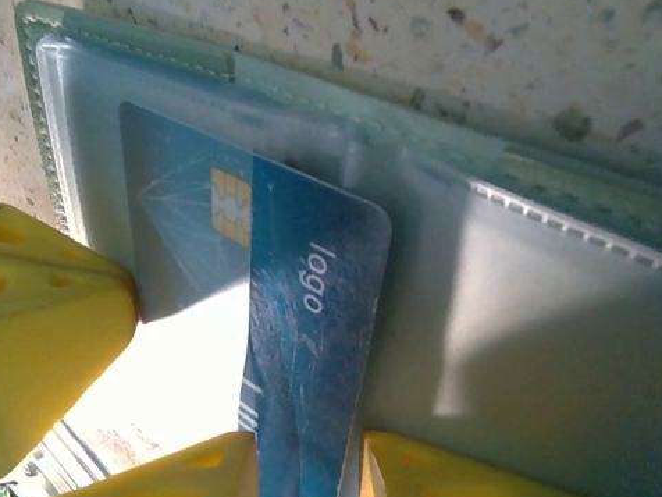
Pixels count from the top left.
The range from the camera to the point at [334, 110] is 7.0 cm.
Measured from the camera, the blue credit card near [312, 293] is 7.8 cm away.
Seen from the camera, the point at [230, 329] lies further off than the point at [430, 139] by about 3.4 cm.
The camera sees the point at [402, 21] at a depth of 6.5 cm.
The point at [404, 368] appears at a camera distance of 7.7 cm.
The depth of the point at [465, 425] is 7.4 cm.
